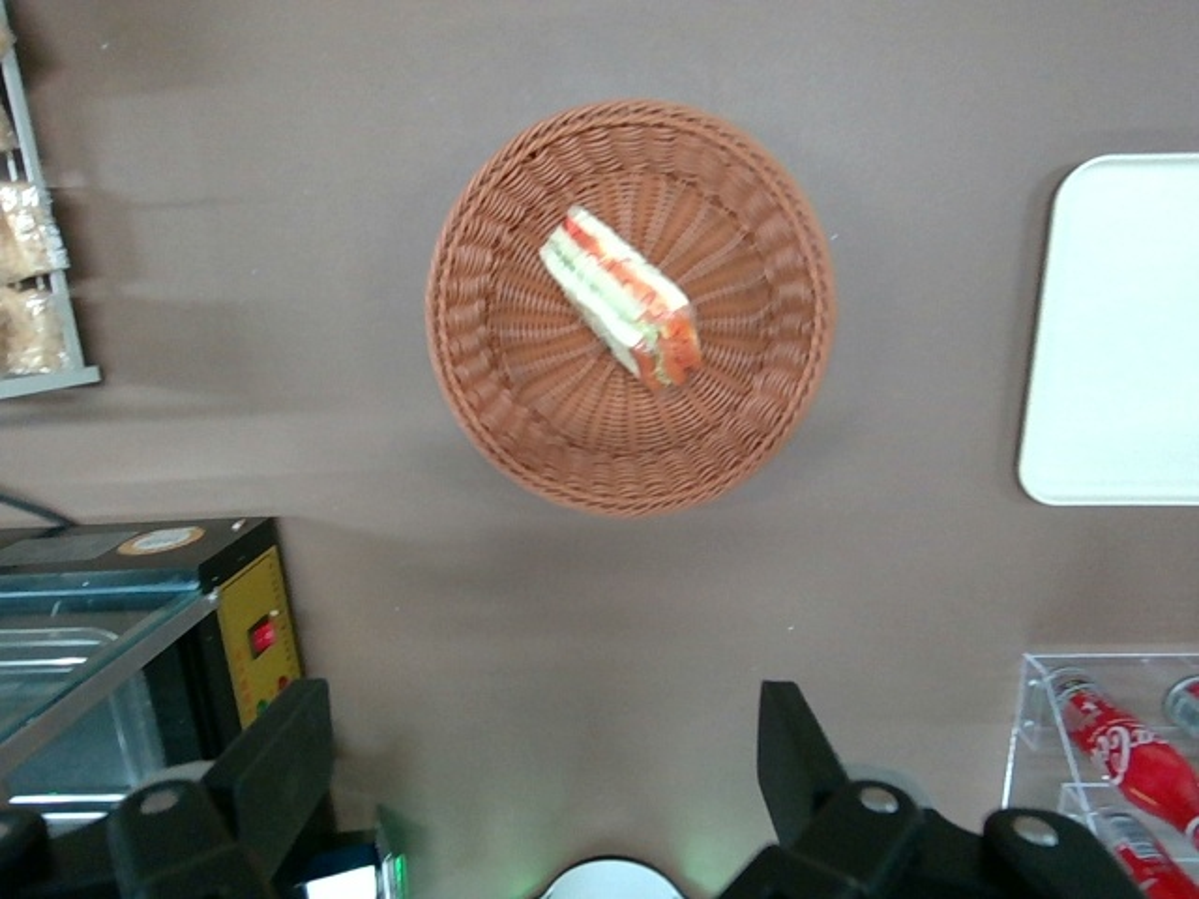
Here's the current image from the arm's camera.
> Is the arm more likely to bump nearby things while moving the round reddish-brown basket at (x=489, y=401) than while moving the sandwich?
yes
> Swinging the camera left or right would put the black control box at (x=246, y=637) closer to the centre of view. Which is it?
left
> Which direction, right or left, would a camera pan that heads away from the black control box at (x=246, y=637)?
right
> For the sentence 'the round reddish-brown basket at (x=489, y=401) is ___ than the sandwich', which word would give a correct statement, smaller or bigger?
bigger
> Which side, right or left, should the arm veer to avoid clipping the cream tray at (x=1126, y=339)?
left
